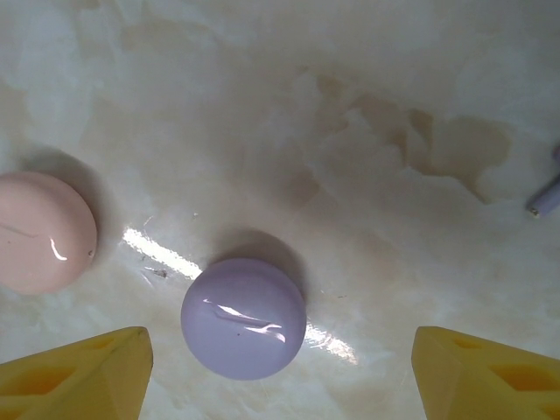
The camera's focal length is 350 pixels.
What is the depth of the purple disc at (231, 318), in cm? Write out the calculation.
Real size ≈ 4.7 cm
Edges: (181, 318), (305, 318)
Size in pixels = 305 - 181 = 124 px
Distance from the camera = focal length * real size / size in pixels = 350 * 4.7 / 124 = 13.3 cm
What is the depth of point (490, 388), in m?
0.061
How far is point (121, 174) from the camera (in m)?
0.139
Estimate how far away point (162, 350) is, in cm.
15.5
